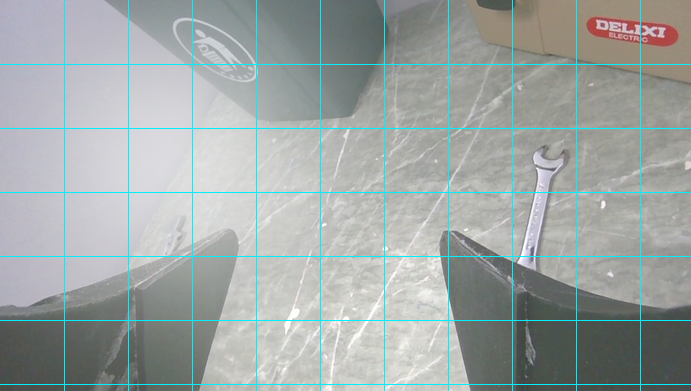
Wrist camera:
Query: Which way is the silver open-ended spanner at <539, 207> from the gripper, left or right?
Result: right
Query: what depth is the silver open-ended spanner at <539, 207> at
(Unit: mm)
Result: 358 mm
